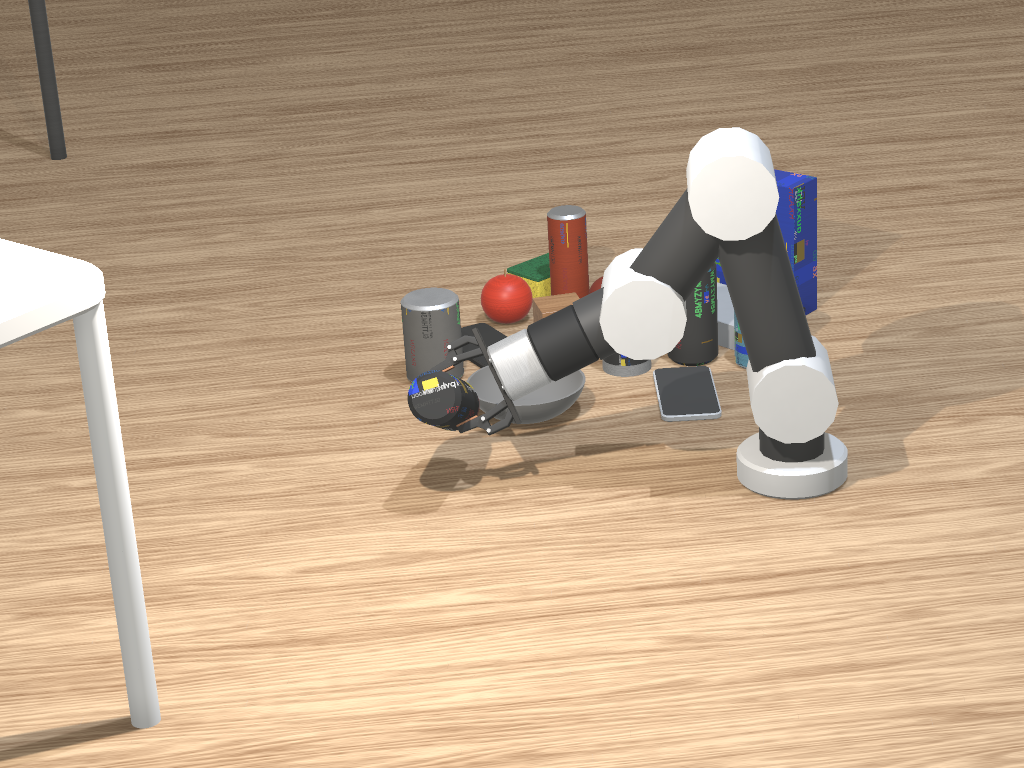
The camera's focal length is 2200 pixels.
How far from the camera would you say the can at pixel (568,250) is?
about 2.99 m
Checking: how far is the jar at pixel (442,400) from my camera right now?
about 2.42 m
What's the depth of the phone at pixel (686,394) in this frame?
about 2.71 m
